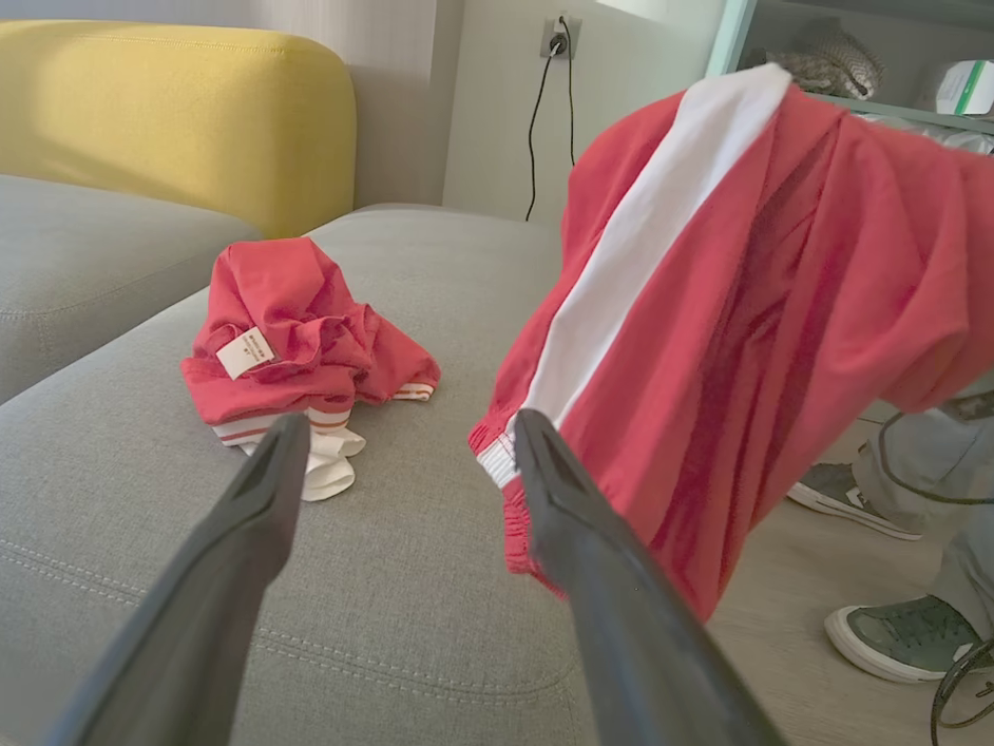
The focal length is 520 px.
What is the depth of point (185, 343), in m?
0.501
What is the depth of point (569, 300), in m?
0.172
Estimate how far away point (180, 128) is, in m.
1.019
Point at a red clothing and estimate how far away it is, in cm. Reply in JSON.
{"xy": [820, 262], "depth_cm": 14.7}
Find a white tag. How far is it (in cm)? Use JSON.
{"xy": [247, 351], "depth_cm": 34.5}
